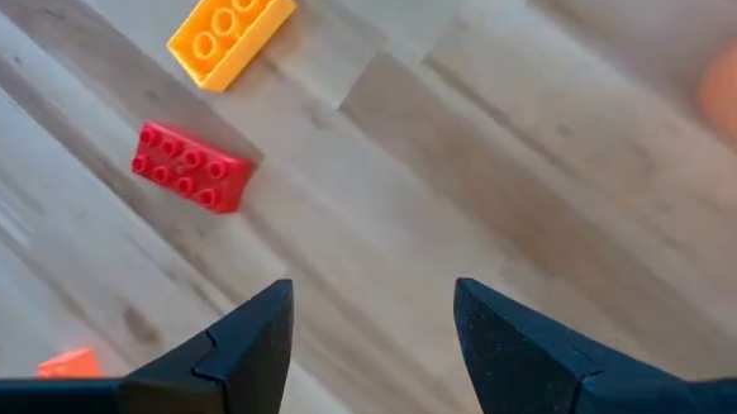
**Question:** Dragging the red block at (x=200, y=172) to the right in the image: toward the centre or away from the centre?
(A) away from the centre
(B) toward the centre
**Answer:** (B)

**Question:** If the image were mistakenly rotated a full 360 degrees, which side of centre would the yellow oblong block at (x=232, y=23) land on, right or left?
(A) left
(B) right
**Answer:** (A)

**Question:** Where, right or left, would the red block at (x=200, y=172) be in a top-bottom flipped copy of the picture?
(A) right
(B) left
**Answer:** (B)

